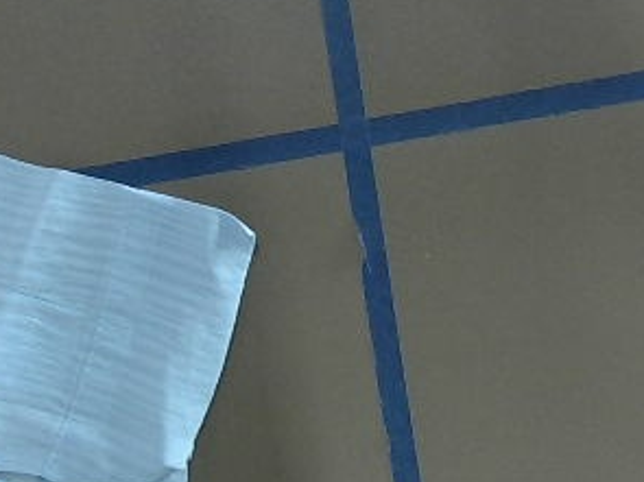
Q: How far does the camera sit from the point at 625,341? [mm]
A: It's about 350 mm away.
Q: Please tell me the depth of the point at 230,352 as seen from the camera. [mm]
A: It's 365 mm away.
Q: Please report the distance between the lens and the point at 439,291. [mm]
A: It's 358 mm away.
